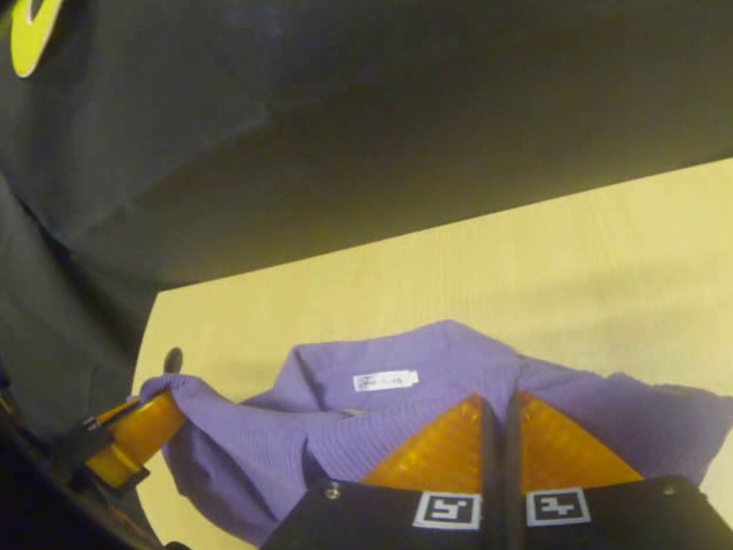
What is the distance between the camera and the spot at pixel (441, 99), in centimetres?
23.2

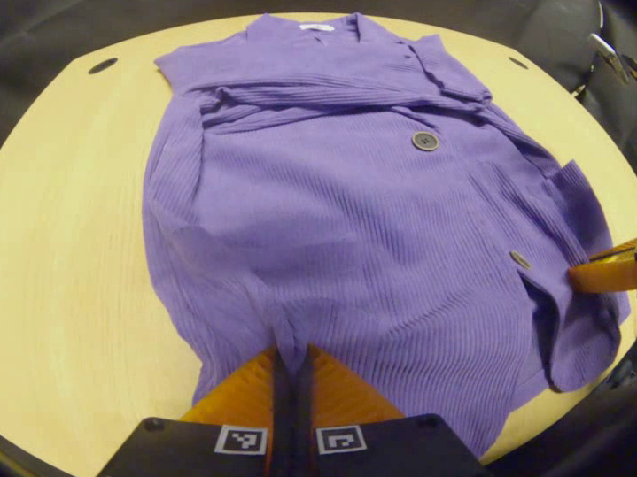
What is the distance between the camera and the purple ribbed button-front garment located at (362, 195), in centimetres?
18.2

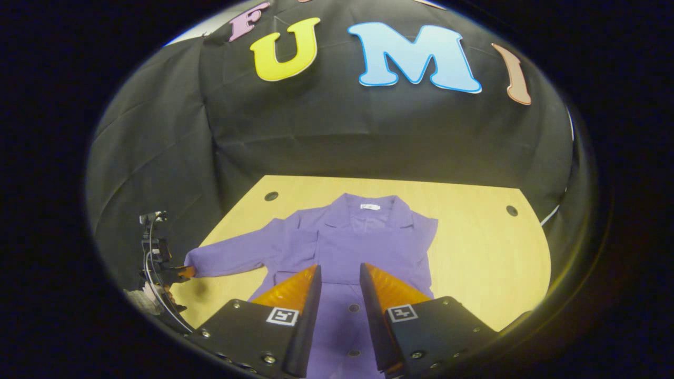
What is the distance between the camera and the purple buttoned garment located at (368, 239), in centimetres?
37.6

